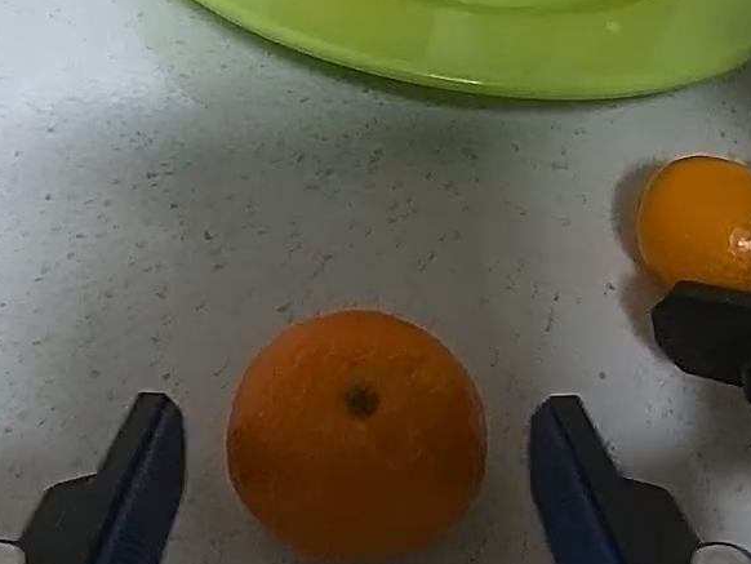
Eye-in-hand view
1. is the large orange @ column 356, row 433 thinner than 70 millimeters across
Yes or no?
Yes.
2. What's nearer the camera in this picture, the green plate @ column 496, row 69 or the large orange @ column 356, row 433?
Looks like the large orange.
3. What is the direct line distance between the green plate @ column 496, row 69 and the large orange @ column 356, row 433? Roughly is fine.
Looks like 9 centimeters.
